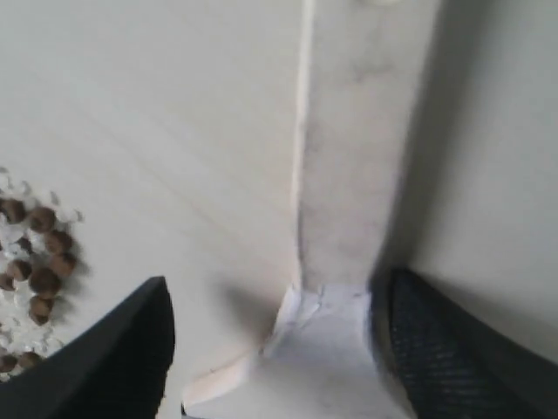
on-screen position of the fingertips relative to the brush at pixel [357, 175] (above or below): below
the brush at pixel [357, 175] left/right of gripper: right
